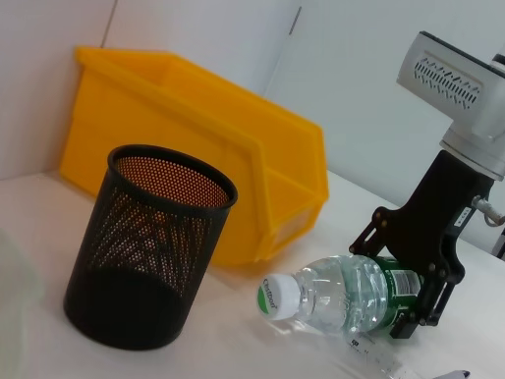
### What is the distance between the camera and the bottle (m)? Digits only.
0.443

### I'd like the distance from the camera to the pen holder. Give it in m. Digits only.
0.350

### In the real world, how wide is the pen holder (m)? Digits only.
0.076

### How long is the pen holder at its longest point (m)? Digits only.
0.128

